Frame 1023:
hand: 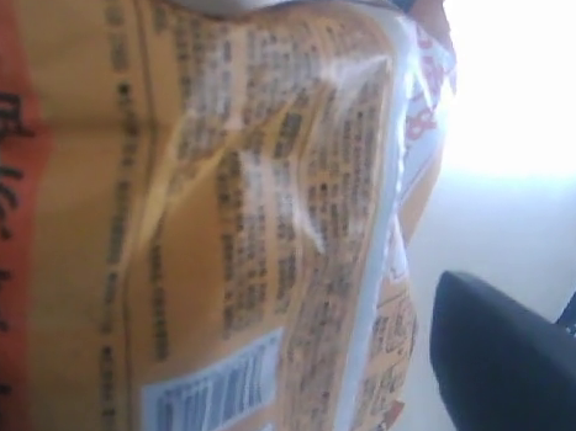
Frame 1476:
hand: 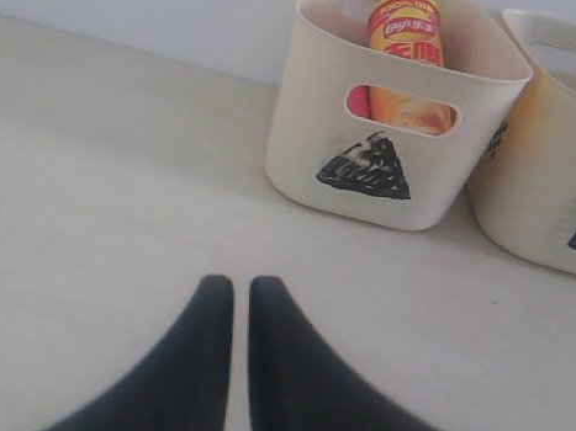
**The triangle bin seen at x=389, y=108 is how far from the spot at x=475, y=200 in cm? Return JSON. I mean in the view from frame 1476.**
{"estimate_cm": 14.3}

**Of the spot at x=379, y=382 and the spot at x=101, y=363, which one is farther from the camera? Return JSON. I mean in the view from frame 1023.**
{"estimate": "spot at x=379, y=382"}

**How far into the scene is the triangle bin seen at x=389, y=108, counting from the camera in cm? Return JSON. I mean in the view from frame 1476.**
{"estimate_cm": 44.6}

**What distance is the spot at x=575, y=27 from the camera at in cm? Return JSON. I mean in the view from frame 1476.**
{"estimate_cm": 60.7}

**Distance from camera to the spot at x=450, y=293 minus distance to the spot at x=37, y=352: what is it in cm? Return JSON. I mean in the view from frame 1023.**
{"estimate_cm": 3.8}

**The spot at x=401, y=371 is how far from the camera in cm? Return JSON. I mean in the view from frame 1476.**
{"estimate_cm": 37.9}

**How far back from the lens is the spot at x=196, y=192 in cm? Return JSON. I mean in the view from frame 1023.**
{"estimate_cm": 8.1}

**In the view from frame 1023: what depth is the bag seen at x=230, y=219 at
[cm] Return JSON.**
{"estimate_cm": 8.4}

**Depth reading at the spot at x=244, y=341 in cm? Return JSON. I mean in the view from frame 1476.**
{"estimate_cm": 9.4}

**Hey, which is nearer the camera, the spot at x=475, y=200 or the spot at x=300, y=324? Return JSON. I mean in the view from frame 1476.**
{"estimate": "spot at x=300, y=324"}

